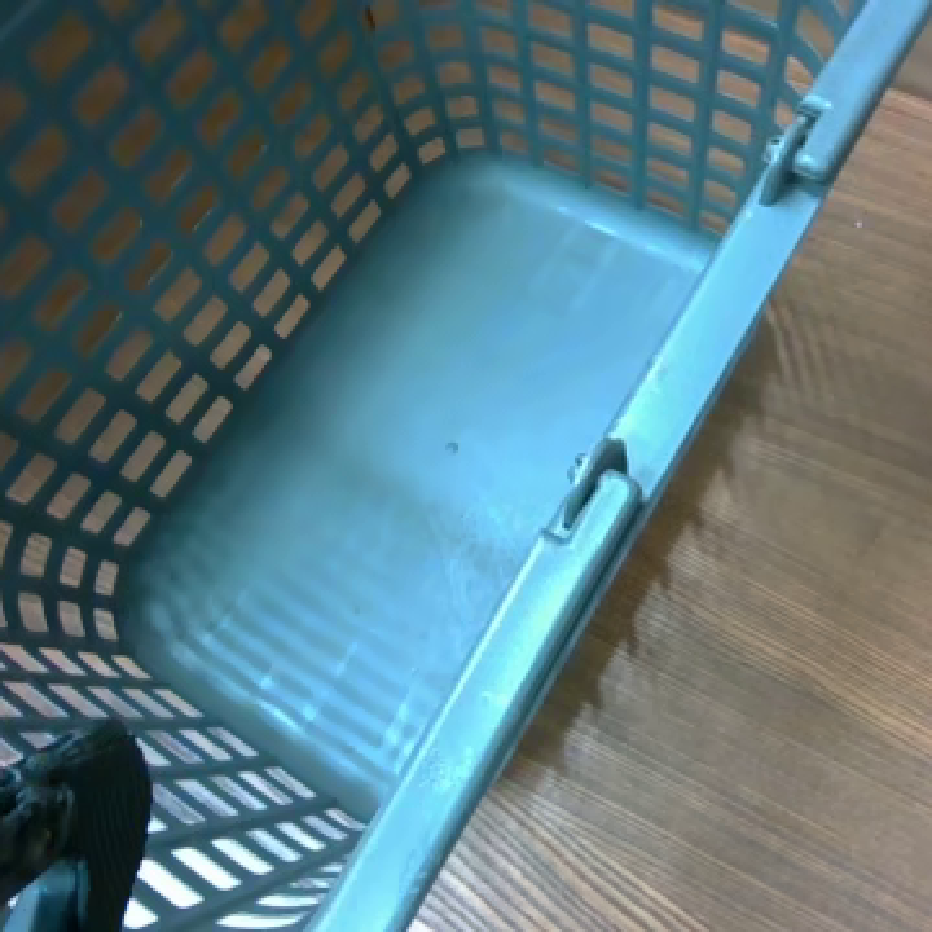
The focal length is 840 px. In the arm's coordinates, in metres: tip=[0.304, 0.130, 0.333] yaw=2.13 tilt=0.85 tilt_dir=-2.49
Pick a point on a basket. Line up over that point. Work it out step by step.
Basket: at (265, 286)
Going straight down, the gripper lands at: (656, 801)
Error right in the picture ≈ -0.201 m
Error up in the picture ≈ 0.254 m
Picture right, in the arm's axes = (cos(yaw), sin(yaw)) = (cos(2.13), sin(2.13)) = (-0.531, 0.848)
Picture up, in the arm's axes = (-sin(yaw), cos(yaw)) = (-0.848, -0.531)
Move = error right * picture right + error up * picture up = -0.201 * (-0.531, 0.848) + 0.254 * (-0.848, -0.531) = (-0.109, -0.305) m
Target = tip + move = (0.304, 0.130) + (-0.109, -0.305) = (0.195, -0.175) m
Distance to move = sqrt((-0.109)^2 + (-0.305)^2) = 0.324 m
Lined up already (within 0.02 m)? 0.324 >= 0.02, so no
